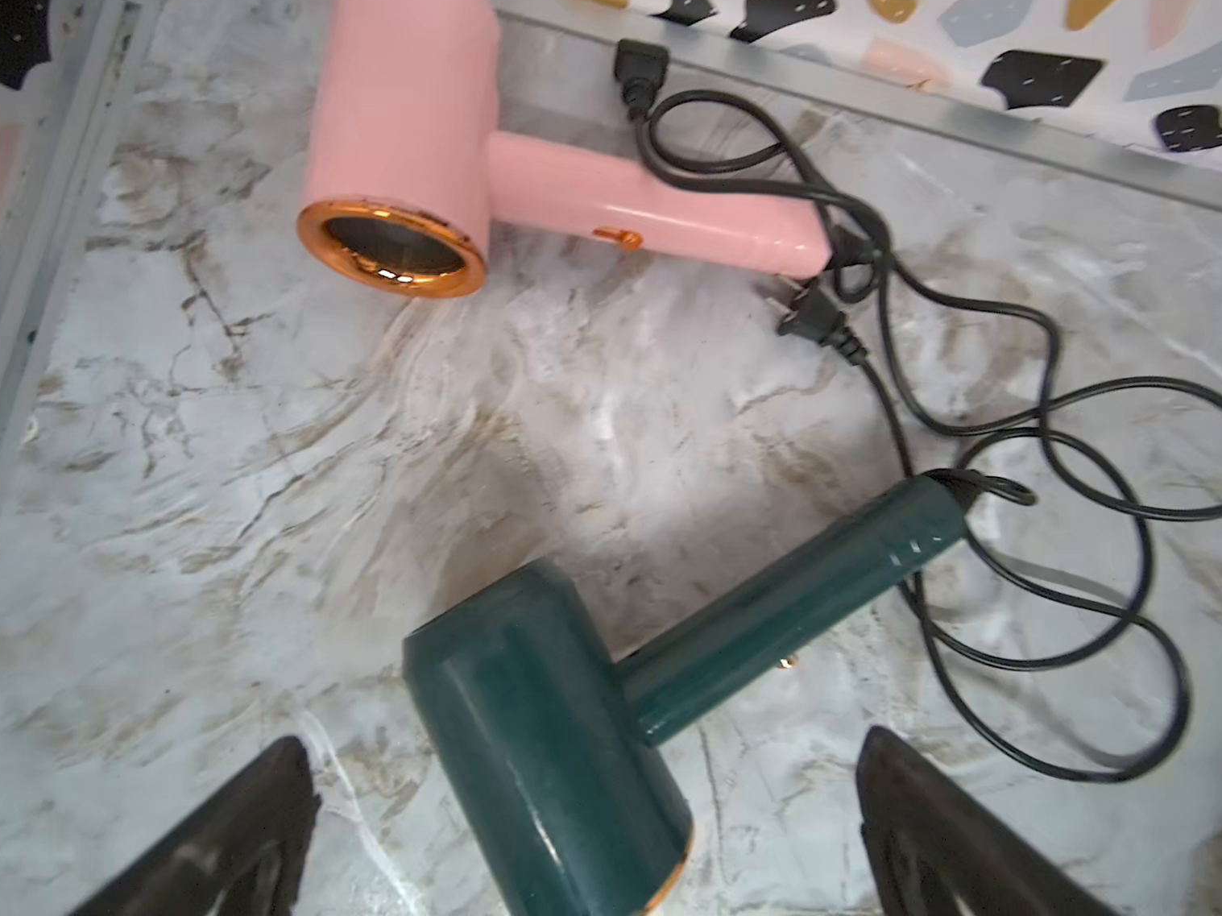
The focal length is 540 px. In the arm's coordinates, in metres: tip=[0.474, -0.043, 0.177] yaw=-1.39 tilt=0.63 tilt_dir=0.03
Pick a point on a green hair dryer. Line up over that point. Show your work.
Green hair dryer: pixel (540, 743)
Going straight down, the gripper lands at: (556, 651)
Error right in the image ≈ -0.006 m
Error up in the image ≈ -0.026 m
Image right, in the arm's axes = (cos(yaw), sin(yaw)) = (cos(-1.39), sin(-1.39)) = (0.180, -0.984)
Image up, in the arm's axes = (-sin(yaw), cos(yaw)) = (0.984, 0.180)
Move = error right × image right + error up × image up = -0.006 × (0.180, -0.984) + (-0.026) × (0.984, 0.180) = (-0.027, 0.001) m
Target = tip + move = (0.474, -0.043) + (-0.027, 0.001) = (0.447, -0.042) m
Distance to move = √((-0.027)² + 0.001²) = 0.027 m
Lined up before moving (within 0.02 m)? 0.027 ≥ 0.02, so no
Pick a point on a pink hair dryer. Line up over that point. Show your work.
Pink hair dryer: pixel (407, 118)
Going straight down, the gripper lands at: (556, 651)
Error right in the image ≈ -0.057 m
Error up in the image ≈ 0.183 m
Image right, in the arm's axes = (cos(yaw), sin(yaw)) = (cos(-1.39), sin(-1.39)) = (0.180, -0.984)
Image up, in the arm's axes = (-sin(yaw), cos(yaw)) = (0.984, 0.180)
Move = error right × image right + error up × image up = -0.057 × (0.180, -0.984) + 0.183 × (0.984, 0.180) = (0.170, 0.089) m
Target = tip + move = (0.474, -0.043) + (0.170, 0.089) = (0.644, 0.046) m
Distance to move = √(0.170² + 0.089²) = 0.192 m
Lined up before moving (within 0.02 m)? 0.192 ≥ 0.02, so no
